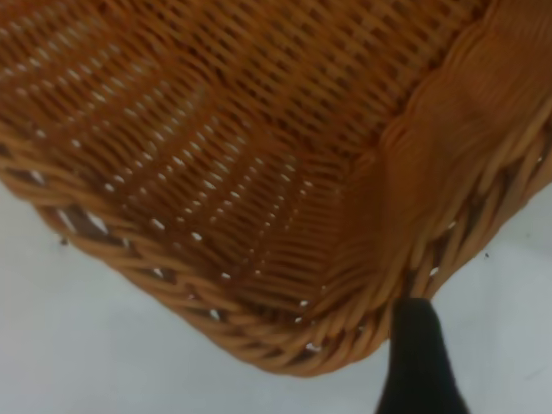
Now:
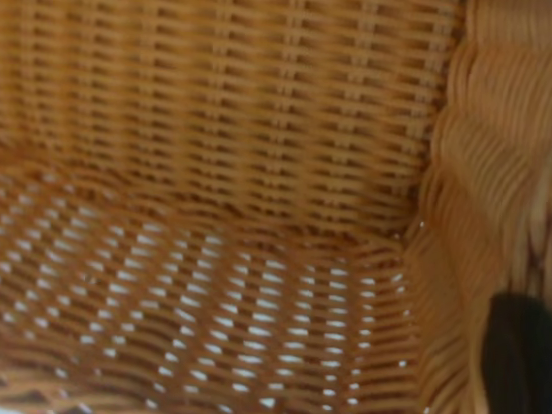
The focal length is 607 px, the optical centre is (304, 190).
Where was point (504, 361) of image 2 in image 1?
on the gripper
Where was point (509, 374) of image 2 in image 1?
on the gripper
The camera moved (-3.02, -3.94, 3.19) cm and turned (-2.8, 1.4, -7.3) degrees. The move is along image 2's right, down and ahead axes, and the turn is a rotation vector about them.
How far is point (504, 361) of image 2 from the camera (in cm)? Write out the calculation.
Match in image 1: it moves with the camera, so can't triangulate
Estimated depth ~ 10.0 cm
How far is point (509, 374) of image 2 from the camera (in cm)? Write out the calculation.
Match in image 1: it moves with the camera, so can't triangulate
Estimated depth ~ 9.5 cm
